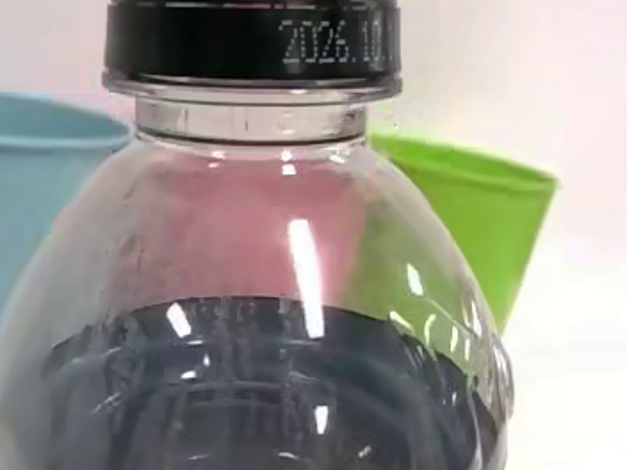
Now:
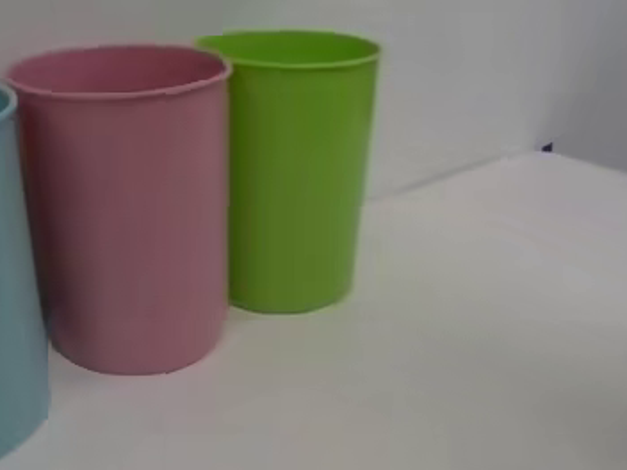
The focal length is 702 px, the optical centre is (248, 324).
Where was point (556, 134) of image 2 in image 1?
out of view
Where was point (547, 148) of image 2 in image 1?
out of view
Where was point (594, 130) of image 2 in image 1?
out of view
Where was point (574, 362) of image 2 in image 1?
out of view
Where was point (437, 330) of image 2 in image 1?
out of view
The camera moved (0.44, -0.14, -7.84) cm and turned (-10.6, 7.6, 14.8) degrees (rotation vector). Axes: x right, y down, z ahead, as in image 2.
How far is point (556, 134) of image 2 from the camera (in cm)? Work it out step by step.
In image 1: out of view, so can't triangulate
Estimated depth ≈ 107.4 cm
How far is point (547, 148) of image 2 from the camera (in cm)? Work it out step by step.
In image 1: out of view, so can't triangulate
Estimated depth ≈ 108.1 cm
